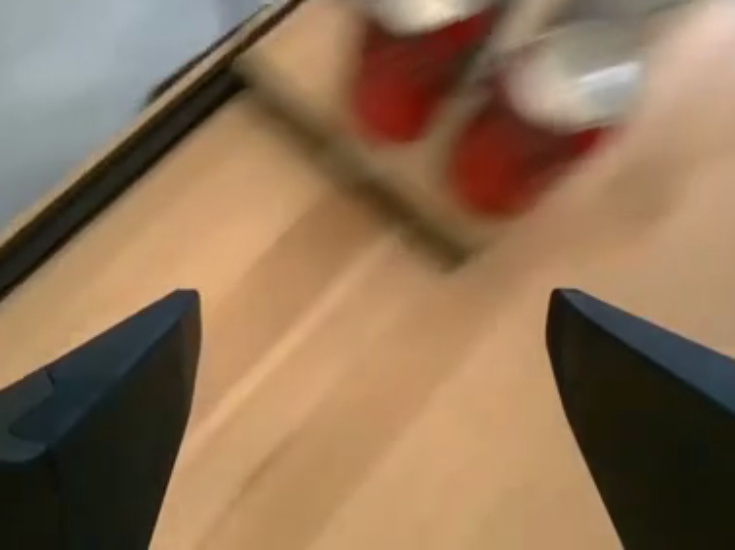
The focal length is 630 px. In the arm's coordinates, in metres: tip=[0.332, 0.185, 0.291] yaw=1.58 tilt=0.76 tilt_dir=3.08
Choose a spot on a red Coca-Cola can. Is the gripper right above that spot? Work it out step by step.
Red Coca-Cola can: at (562, 84)
Going straight down, the gripper lands at: (296, 431)
Error right in the image ≈ 0.111 m
Error up in the image ≈ 0.135 m
Image right, in the arm's axes = (cos(yaw), sin(yaw)) = (cos(1.58), sin(1.58)) = (-0.009, 1.000)
Image up, in the arm's axes = (-sin(yaw), cos(yaw)) = (-1.000, -0.009)
Move = error right · image right + error up · image up = 0.111 · (-0.009, 1.000) + 0.135 · (-1.000, -0.009) = (-0.136, 0.110) m
Target = tip + move = (0.332, 0.185) + (-0.136, 0.110) = (0.196, 0.295) m
Length of the move = √((-0.136)² + 0.110²) = 0.175 m
Lined up (within 0.02 m)? 0.175 ≥ 0.02, so no
